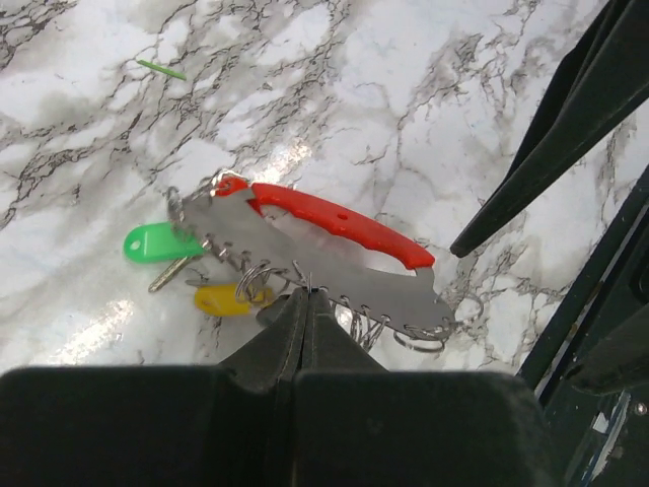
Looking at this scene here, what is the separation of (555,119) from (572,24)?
37.3 cm

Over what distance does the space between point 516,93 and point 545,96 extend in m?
0.257

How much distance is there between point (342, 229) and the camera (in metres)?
0.228

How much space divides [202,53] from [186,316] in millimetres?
165

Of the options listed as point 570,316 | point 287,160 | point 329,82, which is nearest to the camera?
point 287,160

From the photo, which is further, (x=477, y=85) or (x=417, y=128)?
(x=477, y=85)

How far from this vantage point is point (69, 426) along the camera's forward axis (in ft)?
0.101

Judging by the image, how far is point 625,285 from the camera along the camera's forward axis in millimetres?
357

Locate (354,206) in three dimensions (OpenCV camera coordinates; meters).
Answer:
(0.018, -0.029, 0.271)

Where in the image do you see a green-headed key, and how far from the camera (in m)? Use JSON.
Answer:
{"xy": [153, 245], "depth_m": 0.215}

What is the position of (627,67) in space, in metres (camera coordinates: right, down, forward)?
(0.059, -0.036, 0.078)

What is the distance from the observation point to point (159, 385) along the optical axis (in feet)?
0.108

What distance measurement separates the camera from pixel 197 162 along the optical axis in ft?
0.784

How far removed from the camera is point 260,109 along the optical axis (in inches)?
10.20

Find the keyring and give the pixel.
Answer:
(340, 217)

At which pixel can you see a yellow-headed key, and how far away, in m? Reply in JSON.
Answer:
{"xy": [224, 298], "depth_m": 0.218}

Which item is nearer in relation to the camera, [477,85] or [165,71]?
[165,71]

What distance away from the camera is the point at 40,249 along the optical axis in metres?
0.203

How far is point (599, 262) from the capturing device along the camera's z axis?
353 millimetres

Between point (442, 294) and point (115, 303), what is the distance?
0.688 feet
